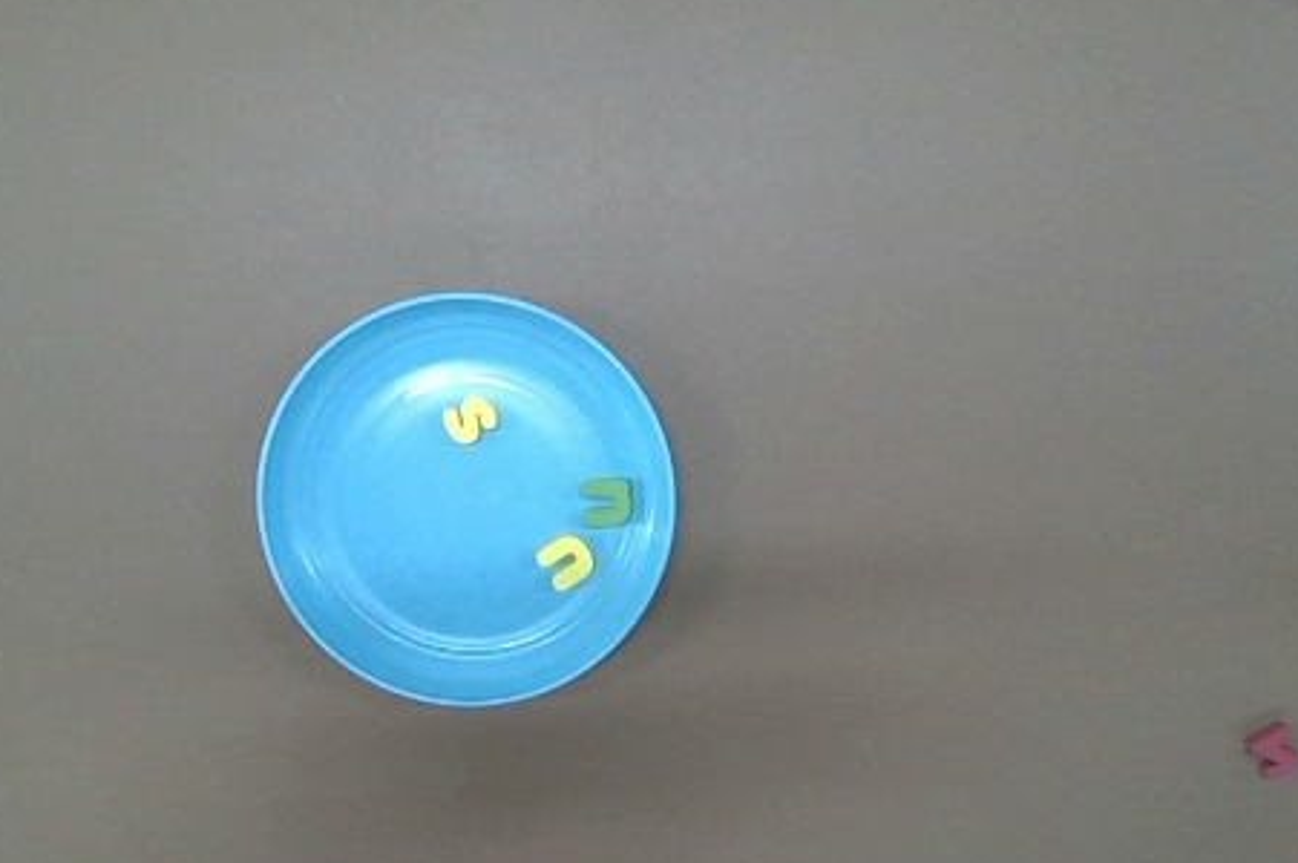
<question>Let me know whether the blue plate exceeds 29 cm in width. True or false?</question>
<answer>False.</answer>
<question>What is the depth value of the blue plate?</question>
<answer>About 54.2 cm.</answer>
